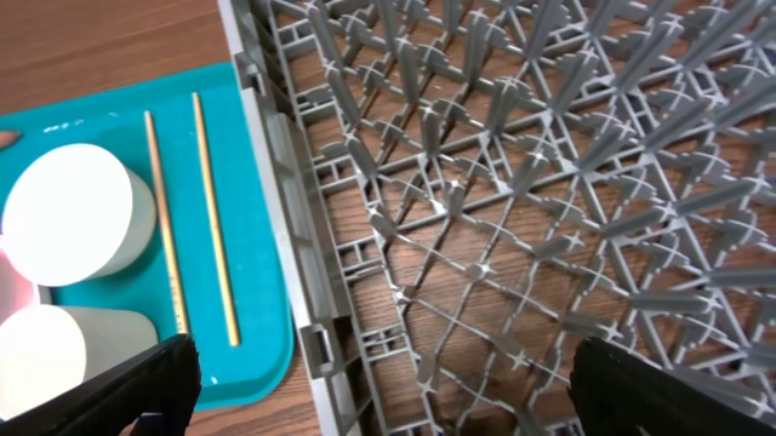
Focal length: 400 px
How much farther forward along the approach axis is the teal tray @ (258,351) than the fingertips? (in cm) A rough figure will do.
18 centimeters

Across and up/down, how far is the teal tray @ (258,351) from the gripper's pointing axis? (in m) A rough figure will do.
Left: 0.11 meters and down: 0.17 meters

